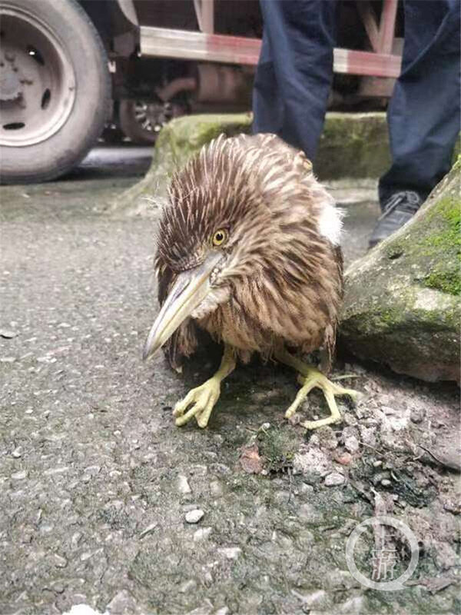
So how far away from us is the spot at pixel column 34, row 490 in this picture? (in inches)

Approximately 50.5 inches.

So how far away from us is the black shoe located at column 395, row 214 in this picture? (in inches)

Approximately 80.7 inches.

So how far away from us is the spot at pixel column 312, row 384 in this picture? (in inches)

Approximately 59.1 inches.

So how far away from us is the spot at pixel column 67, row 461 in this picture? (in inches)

Approximately 53.0 inches.

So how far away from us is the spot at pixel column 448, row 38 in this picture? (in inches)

Approximately 76.3 inches.

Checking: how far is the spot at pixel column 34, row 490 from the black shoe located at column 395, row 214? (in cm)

110.8 centimeters or so.

